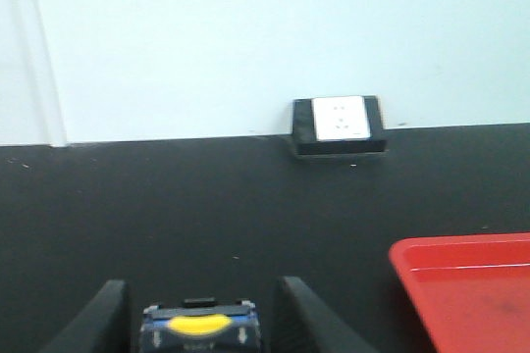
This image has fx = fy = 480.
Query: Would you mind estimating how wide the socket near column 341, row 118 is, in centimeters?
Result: 9.2 cm.
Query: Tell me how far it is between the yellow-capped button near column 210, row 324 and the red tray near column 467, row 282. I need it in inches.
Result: 21.0 in.
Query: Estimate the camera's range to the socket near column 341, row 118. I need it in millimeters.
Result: 832 mm.
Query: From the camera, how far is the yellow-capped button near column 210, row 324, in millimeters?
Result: 107 mm.
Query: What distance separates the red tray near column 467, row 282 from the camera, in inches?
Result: 21.6 in.
